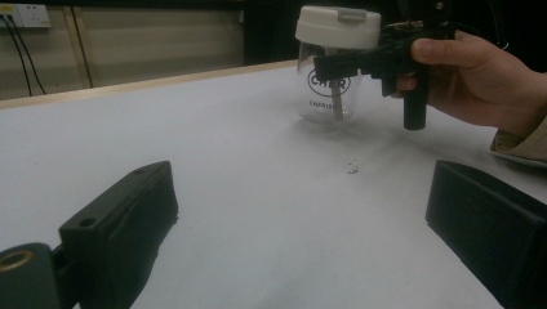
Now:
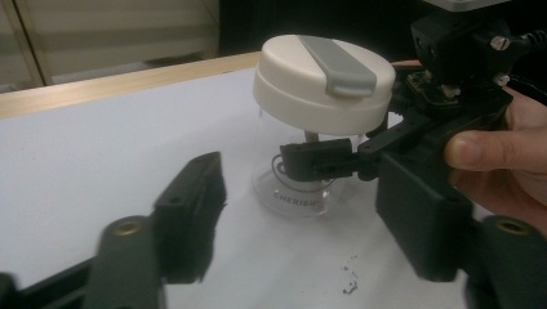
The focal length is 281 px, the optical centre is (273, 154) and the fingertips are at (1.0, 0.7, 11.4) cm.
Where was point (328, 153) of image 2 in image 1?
[341, 57]
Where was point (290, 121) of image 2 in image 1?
[318, 41]
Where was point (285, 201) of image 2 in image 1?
[317, 106]
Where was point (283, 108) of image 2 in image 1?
[314, 35]
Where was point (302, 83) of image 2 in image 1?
[324, 17]
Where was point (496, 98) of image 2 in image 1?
[444, 27]
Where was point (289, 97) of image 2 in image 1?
[317, 27]
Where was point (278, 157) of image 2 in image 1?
[311, 72]
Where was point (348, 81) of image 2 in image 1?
[350, 12]
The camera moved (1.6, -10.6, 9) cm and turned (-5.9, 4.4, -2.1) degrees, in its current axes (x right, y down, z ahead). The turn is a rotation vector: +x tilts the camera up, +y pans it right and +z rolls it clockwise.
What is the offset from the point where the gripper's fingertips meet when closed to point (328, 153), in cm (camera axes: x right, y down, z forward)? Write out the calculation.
In image 1: (341, 57)
Lens distortion: small
Without the rotation = (341, 57) rotated by (5.9, -4.4, 2.1) degrees = (325, 27)
Parallax in y = 27 - 153 = -126 px
Pixels from centre = 27 - 154 = -127 px
Depth = (focal length * move down - pixels from centre * move ahead) / parallax = (281 * (-10.6) - (-127) * 9) / (-126) = (-2978.6 - (-1143)) / (-126) = -1835.6 / (-126) = 14.6 cm
Right of the camera = (x - centre x) * depth / focal length = (328 - 273) * 14.6 / 281 = 2.9 cm
Down from the camera = (y - centre y) * depth / focal length = (153 - 154) * 14.6 / 281 = -0.1 cm
From the fingertips = (right, down, depth) - fingertips = (2.9, -0.1, 14.6) - (1.0, 0.7, 11.4) = (1.9, -0.8, 3.2) cm
Would the fingertips close on that exact spot? no
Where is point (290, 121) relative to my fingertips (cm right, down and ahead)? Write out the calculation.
In image 1: (318, 41)
Lens distortion: small
Without the rotation = (318, 41) rotated by (5.9, -4.4, 2.1) degrees = (303, 9)
Parallax in y = 9 - 121 = -112 px
Pixels from centre = 9 - 154 = -145 px
Depth = (focal length * move down - pixels from centre * move ahead) / parallax = (281 * (-10.6) - (-145) * 9) / (-112) = (-2978.6 - (-1305)) / (-112) = -1673.6 / (-112) = 14.9 cm
Right of the camera = (x - centre x) * depth / focal length = (290 - 273) * 14.9 / 281 = 0.9 cm
Down from the camera = (y - centre y) * depth / focal length = (121 - 154) * 14.9 / 281 = -1.7 cm
From the fingertips = (right, down, depth) - fingertips = (0.9, -1.7, 14.9) - (1.0, 0.7, 11.4) = (-0.1, -2.4, 3.5) cm
Would the fingertips close on that exact spot? no
